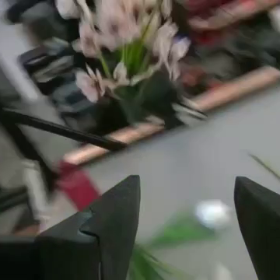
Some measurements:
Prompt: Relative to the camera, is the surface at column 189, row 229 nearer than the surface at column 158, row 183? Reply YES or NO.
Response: YES

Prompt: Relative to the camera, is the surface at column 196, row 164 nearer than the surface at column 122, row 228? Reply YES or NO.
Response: NO

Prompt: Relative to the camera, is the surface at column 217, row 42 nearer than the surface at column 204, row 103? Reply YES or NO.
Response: NO

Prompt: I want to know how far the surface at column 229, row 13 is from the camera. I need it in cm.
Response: approx. 281.2 cm

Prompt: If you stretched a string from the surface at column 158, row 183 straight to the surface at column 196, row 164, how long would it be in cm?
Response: approx. 9.0 cm

